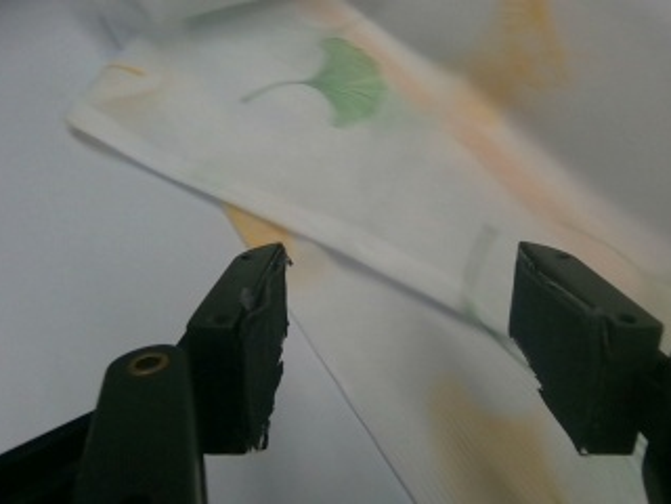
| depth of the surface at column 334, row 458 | 5.6 inches. |
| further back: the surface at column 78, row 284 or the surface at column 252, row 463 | The surface at column 78, row 284. |
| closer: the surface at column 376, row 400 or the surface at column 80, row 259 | The surface at column 376, row 400. |
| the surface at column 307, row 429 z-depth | 5.8 inches. |
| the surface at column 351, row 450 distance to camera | 5.7 inches. |
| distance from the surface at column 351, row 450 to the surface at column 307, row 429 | 0.6 inches. |
